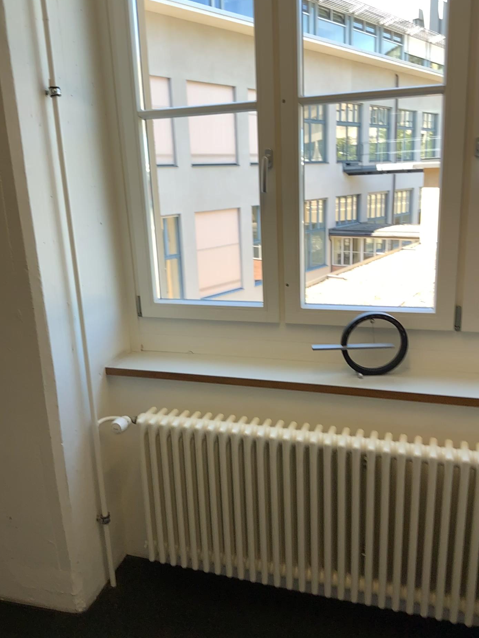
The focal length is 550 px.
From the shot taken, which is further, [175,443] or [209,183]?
[209,183]

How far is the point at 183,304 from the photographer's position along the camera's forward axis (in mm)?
2271

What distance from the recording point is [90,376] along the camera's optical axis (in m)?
2.14

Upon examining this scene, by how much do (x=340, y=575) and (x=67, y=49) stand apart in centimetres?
210

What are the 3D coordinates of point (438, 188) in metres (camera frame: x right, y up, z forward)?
(0.66, 0.43, 1.81)

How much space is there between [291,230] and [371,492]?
948 mm

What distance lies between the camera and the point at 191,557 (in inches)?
83.6

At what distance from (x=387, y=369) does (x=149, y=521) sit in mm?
1132

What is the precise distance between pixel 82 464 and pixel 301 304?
1.03 meters

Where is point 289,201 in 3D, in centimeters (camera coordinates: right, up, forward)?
(18, 42, 197)

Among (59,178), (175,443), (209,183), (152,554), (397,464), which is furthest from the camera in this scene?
(209,183)

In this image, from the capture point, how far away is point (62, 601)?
2093mm

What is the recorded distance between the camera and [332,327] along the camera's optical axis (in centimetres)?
209

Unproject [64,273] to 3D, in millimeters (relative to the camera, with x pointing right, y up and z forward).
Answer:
(-615, 159, 1935)

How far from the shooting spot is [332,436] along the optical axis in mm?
1794

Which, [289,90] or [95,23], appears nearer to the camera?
[289,90]

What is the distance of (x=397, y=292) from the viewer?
1985 millimetres

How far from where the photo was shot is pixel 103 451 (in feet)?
7.34

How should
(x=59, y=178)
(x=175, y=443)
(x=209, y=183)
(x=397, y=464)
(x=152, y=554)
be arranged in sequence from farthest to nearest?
1. (x=209, y=183)
2. (x=152, y=554)
3. (x=175, y=443)
4. (x=59, y=178)
5. (x=397, y=464)

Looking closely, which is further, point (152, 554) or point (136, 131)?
point (152, 554)

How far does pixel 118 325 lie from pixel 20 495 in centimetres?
74

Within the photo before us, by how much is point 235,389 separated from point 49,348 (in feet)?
2.21

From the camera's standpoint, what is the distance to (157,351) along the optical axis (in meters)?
2.30
